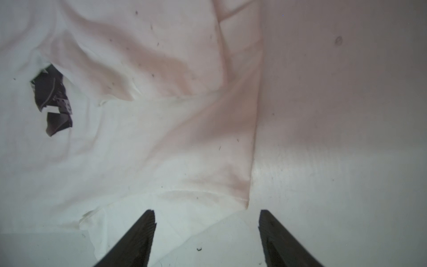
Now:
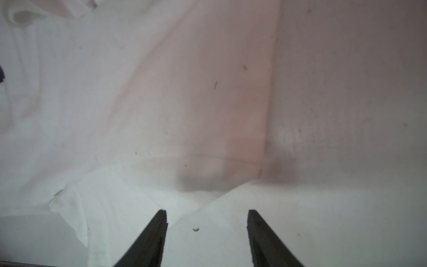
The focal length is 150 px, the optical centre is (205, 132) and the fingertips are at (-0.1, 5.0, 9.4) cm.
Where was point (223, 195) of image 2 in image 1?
[221, 220]
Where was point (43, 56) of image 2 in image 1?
[105, 117]
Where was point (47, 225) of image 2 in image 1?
[66, 243]
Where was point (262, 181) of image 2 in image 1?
[248, 211]
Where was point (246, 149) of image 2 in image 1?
[238, 188]
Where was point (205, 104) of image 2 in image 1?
[212, 158]
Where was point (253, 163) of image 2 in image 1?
[242, 198]
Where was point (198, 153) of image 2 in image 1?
[206, 189]
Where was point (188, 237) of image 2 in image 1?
[193, 256]
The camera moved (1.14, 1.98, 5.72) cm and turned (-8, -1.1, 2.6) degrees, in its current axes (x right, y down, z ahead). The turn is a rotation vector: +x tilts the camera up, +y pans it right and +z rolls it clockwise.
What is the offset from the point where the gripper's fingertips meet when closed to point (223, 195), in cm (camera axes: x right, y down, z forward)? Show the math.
Same point in image 1: (221, 220)
Lens distortion: small
With the camera's turn undone = (221, 220) rotated by (8, 1.1, -2.6) degrees = (226, 193)
Parallax in x = 226 − 223 = 3 px, too small to triangulate
Depth by eye ≈ 12.4 cm
Right of the camera ≈ 1.5 cm
Down from the camera ≈ 4.9 cm
Offset = (right, down, depth) − fingertips = (1.5, 4.9, 12.4) − (-0.1, 5.0, 9.4) = (1.6, -0.1, 3.0) cm
Between the fingers? no
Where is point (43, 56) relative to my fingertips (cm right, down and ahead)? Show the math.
Same point in image 1: (105, 117)
Lens distortion: small
With the camera's turn undone = (105, 117) rotated by (8, 1.1, -2.6) degrees = (106, 100)
Parallax in x = 106 − 43 = 63 px
Pixels from centre = 106 − 205 = -99 px
Depth = (focal length × move right − pixels from centre × move ahead) / parallax = (150 × 1.14 − (-99) × 5.72) / 63 = (171 − (-566.28)) / 63 = 737.28 / 63 = 11.7 cm
Right of the camera ≈ -12.7 cm
Down from the camera ≈ -5.7 cm
Offset = (right, down, depth) − fingertips = (-12.7, -5.7, 11.7) − (-0.1, 5.0, 9.4) = (-12.6, -10.7, 2.3) cm
Between the fingers? no
